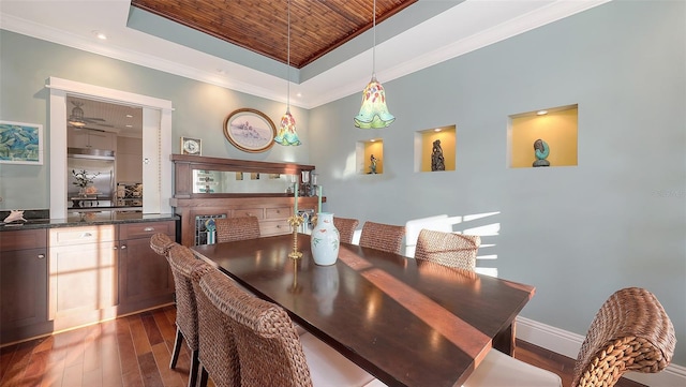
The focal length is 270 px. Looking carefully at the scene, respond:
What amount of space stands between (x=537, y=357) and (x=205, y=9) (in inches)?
166

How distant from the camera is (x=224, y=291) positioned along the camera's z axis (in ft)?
2.79

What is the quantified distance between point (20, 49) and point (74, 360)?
9.13ft

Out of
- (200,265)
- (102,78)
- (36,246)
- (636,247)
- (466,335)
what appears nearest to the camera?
(466,335)

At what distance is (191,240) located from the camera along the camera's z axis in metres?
3.00

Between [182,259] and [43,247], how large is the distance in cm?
206

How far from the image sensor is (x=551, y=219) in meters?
2.16

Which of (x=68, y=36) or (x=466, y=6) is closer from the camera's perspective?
(x=466, y=6)

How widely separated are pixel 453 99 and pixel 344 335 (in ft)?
8.49

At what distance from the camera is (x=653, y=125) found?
5.83 feet

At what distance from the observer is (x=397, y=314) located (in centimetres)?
103

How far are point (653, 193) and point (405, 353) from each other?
218 cm

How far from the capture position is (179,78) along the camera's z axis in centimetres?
329

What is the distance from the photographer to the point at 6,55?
240cm

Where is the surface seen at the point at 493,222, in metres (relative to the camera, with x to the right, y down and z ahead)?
(1.39, 0.27, 2.46)

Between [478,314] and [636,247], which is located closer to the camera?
[478,314]

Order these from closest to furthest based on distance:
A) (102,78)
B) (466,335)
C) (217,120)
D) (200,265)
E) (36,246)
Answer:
(466,335)
(200,265)
(36,246)
(102,78)
(217,120)

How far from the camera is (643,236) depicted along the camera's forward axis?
1813 mm

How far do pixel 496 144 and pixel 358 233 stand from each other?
202 centimetres

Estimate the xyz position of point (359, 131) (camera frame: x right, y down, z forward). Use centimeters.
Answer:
(23, -87, 371)

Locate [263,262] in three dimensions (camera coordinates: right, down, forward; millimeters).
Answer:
(-524, 450, 1746)

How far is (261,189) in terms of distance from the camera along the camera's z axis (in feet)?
13.0
